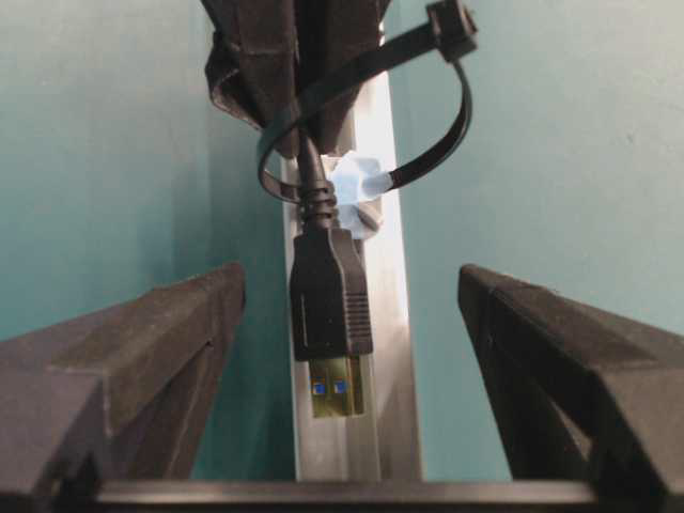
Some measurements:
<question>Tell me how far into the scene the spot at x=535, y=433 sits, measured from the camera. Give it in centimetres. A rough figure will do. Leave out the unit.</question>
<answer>12</answer>
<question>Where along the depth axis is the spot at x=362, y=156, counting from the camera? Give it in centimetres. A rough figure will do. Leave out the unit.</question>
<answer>17</answer>
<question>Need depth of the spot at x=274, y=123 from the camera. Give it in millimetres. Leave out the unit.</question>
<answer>130</answer>
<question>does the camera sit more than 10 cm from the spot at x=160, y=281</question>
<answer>Yep.</answer>
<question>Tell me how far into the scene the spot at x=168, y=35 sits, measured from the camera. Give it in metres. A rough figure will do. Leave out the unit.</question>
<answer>0.21</answer>
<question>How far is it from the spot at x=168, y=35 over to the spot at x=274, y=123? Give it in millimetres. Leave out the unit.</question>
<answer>100</answer>
